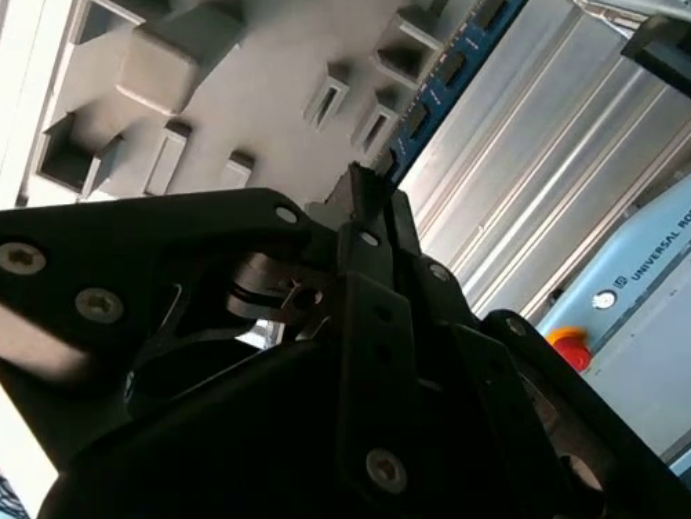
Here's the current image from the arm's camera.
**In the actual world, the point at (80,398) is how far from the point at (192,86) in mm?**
174

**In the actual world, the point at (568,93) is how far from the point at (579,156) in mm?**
48

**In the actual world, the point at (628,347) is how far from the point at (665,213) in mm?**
122

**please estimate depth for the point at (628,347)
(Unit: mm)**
441

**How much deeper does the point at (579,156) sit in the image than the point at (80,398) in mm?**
315

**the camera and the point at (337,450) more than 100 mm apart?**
No

